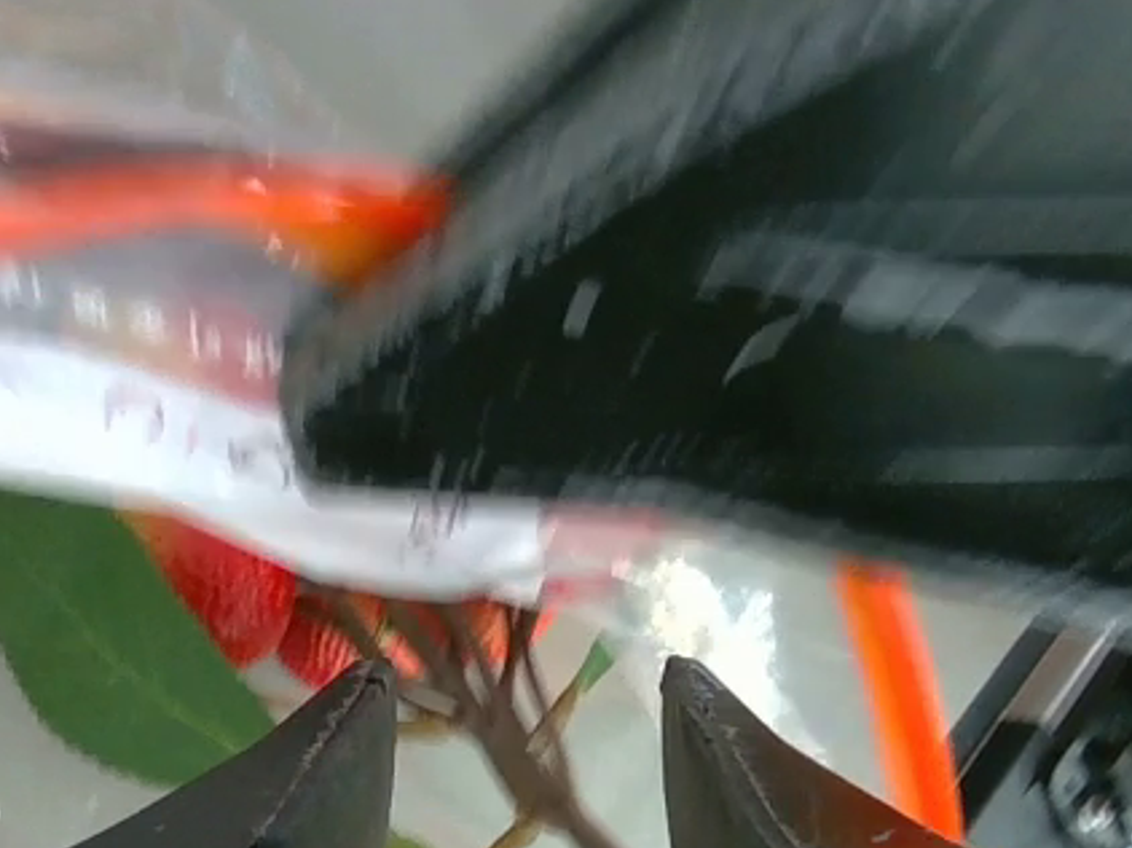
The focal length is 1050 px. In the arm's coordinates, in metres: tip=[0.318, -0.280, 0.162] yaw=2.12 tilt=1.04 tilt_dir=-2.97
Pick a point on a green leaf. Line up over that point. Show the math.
Green leaf: pixel (71, 650)
Where the gripper would land: (258, 654)
Error right in the image ≈ -0.042 m
Error up in the image ≈ 0.001 m
Image right, in the arm's axes = (cos(yaw), sin(yaw)) = (cos(2.12), sin(2.12)) = (-0.522, 0.853)
Image up, in the arm's axes = (-sin(yaw), cos(yaw)) = (-0.853, -0.522)
Move = error right · image right + error up · image up = -0.042 · (-0.522, 0.853) + 0.001 · (-0.853, -0.522) = (0.021, -0.036) m
Target = tip + move = (0.318, -0.280) + (0.021, -0.036) = (0.339, -0.316) m
Length of the move = √(0.021² + (-0.036)²) = 0.042 m
Already lined up (within 0.02 m)? 0.042 ≥ 0.02, so no
